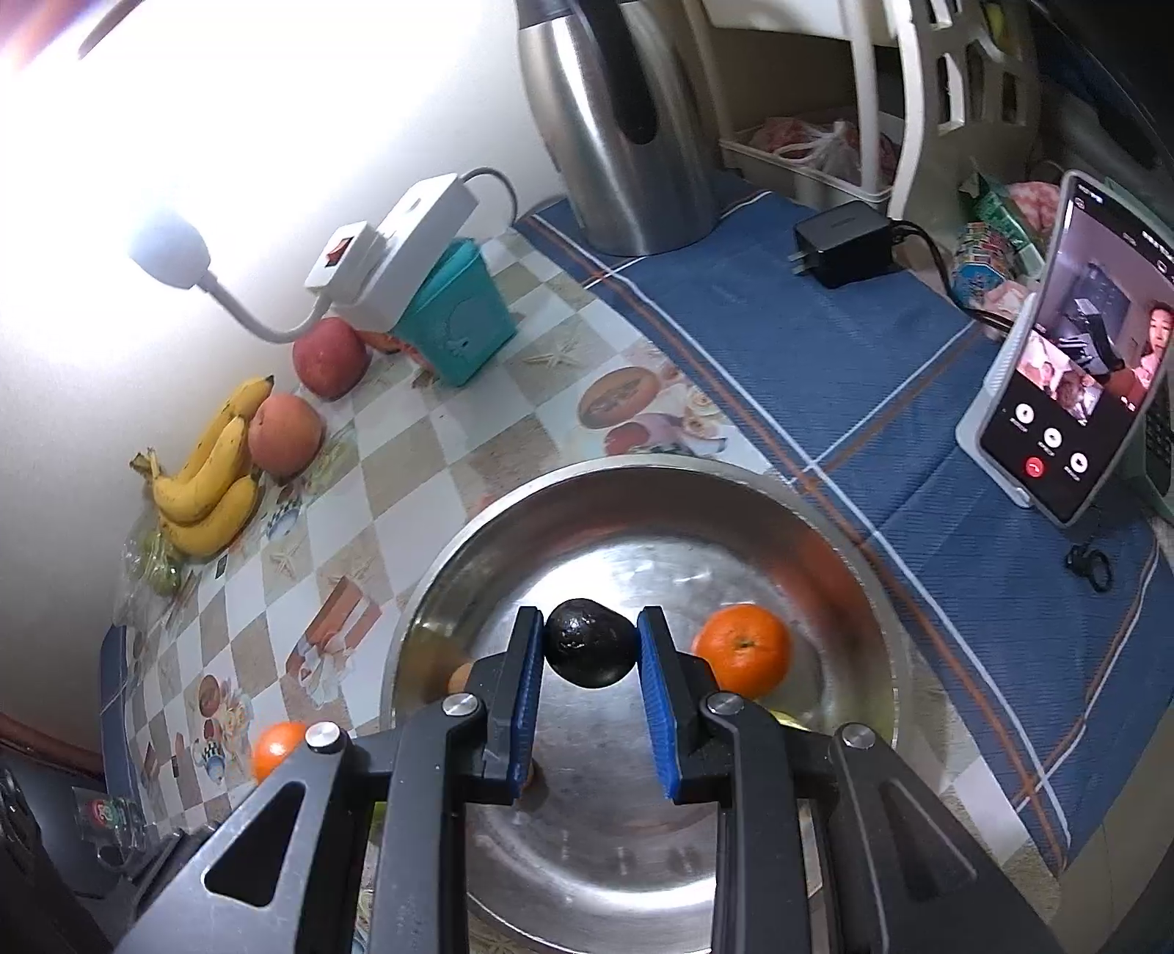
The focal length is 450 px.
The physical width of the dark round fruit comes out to 2.6 centimetres.
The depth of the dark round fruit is 10.9 centimetres.
